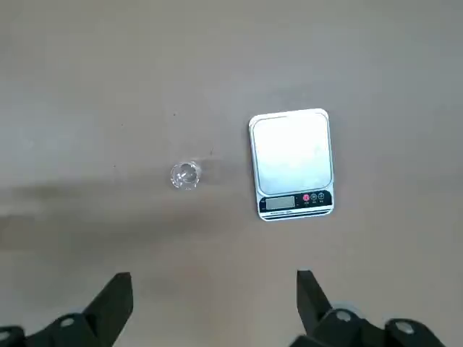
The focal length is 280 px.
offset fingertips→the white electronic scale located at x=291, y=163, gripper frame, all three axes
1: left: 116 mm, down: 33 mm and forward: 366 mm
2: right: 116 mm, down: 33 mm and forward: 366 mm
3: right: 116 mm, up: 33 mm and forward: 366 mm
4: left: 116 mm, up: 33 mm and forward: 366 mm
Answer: 3
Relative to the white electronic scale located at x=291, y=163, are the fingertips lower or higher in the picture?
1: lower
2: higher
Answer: 1
